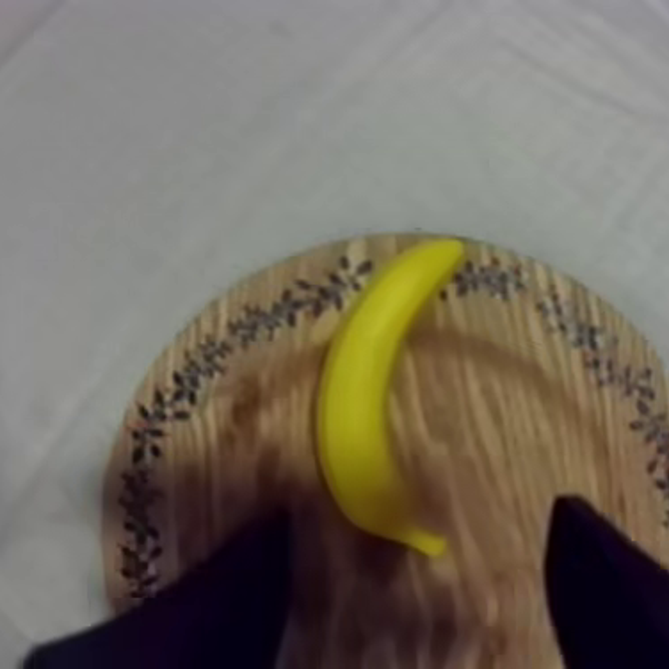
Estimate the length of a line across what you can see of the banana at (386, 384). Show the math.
Real span ≈ 13.5 cm
Edges: (376, 534), (395, 259)
Span in pixels = √((395 - 376)² + (534 - 259)²) = 276 px
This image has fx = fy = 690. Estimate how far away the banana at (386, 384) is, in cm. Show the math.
Depth = focal length · real span / span in pixels = 690 · 13.5 / 276 = 33.8 cm
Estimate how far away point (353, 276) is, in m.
0.355
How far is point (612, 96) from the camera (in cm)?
38.2
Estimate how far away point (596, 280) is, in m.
0.364
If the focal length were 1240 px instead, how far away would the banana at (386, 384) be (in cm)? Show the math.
Depth = focal length · real span / span in pixels = 1240 · 13.5 / 276 = 60.7 cm
